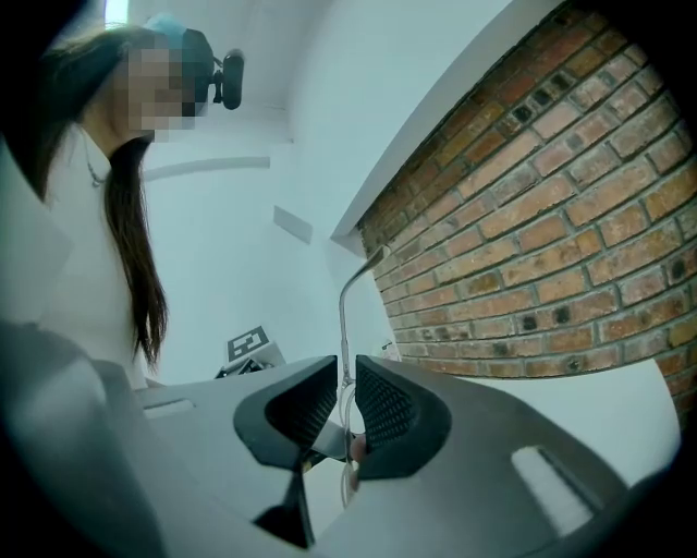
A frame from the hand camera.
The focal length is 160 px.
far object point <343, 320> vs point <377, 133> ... Point <343, 320>.
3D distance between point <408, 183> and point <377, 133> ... 196 mm.
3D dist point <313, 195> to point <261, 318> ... 641 mm.
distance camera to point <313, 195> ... 794 mm.
